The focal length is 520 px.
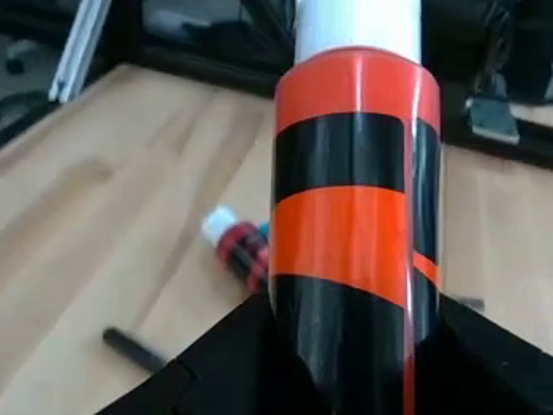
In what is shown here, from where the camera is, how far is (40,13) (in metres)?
0.623

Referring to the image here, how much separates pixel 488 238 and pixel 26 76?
2.385m

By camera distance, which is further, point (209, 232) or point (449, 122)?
point (449, 122)

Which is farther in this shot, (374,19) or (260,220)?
(260,220)

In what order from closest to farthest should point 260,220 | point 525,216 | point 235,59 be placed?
point 260,220, point 525,216, point 235,59

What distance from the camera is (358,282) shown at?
3.31 inches

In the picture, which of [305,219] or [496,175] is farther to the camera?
[496,175]

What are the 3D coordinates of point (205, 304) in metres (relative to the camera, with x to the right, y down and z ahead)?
(-0.045, 0.062, 0.332)

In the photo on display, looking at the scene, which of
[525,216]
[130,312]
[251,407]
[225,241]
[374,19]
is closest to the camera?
[251,407]

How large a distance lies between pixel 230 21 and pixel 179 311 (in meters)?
0.431

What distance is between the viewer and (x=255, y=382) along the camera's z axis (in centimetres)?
7.8

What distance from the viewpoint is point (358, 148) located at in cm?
9.0

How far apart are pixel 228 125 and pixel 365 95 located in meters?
0.435

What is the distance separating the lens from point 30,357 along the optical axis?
287 mm

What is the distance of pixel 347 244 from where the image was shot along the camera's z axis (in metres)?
0.086

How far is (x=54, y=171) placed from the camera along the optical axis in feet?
1.388

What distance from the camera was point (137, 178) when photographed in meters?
0.432

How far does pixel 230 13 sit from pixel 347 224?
60.7cm

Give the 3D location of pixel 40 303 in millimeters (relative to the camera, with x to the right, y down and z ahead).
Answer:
(-142, 58, 317)

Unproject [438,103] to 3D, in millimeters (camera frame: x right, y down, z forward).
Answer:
(32, -21, 102)

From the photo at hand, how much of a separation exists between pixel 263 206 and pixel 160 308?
13.1 centimetres

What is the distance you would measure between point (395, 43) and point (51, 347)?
26.8cm

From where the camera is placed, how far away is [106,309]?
1.048ft
